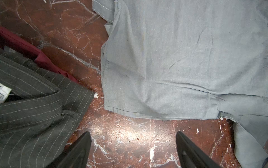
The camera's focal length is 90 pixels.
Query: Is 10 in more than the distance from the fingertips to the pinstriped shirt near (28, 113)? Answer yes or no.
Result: yes
